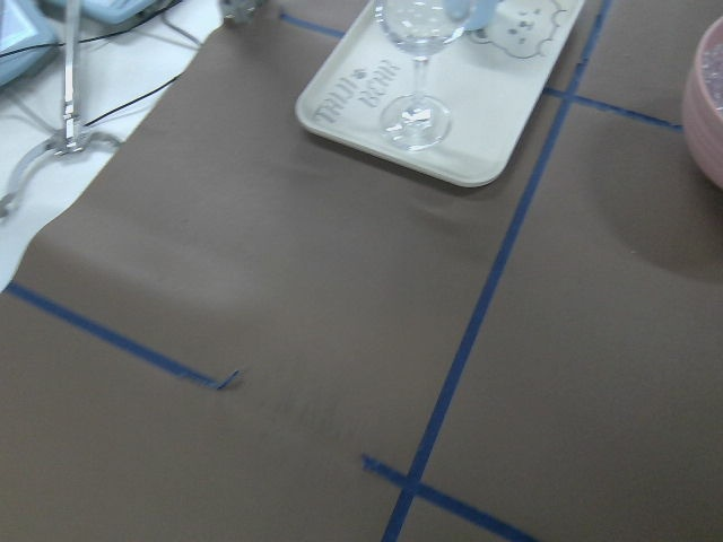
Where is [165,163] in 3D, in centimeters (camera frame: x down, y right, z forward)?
(-10.8, -19.1, 51.2)

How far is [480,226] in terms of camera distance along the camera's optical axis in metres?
0.459

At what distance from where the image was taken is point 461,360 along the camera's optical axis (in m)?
0.408

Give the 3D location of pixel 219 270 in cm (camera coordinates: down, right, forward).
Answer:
(-0.3, -12.2, 45.0)

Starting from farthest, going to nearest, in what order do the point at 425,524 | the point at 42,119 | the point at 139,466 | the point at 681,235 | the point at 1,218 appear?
the point at 42,119, the point at 1,218, the point at 681,235, the point at 139,466, the point at 425,524

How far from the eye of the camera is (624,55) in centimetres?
54.2

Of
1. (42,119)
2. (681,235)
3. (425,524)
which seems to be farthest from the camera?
(42,119)

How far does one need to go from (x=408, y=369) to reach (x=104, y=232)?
0.989 feet

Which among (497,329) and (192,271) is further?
(192,271)

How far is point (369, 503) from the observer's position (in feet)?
1.185

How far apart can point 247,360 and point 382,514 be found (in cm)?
15.1

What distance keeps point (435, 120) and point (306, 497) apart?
1.166 ft

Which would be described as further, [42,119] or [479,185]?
[42,119]

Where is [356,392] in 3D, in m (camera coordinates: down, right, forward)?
(0.090, -0.004, 0.398)

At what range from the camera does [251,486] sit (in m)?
0.368

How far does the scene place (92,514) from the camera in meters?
0.364

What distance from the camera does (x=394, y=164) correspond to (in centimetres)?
49.6

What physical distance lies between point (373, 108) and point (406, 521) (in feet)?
1.226

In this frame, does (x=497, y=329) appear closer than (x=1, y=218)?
Yes

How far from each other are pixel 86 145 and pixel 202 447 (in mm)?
356

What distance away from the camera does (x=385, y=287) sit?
0.438 meters

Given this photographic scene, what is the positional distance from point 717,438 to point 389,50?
46.2cm

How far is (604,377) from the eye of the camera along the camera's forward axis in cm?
39.6
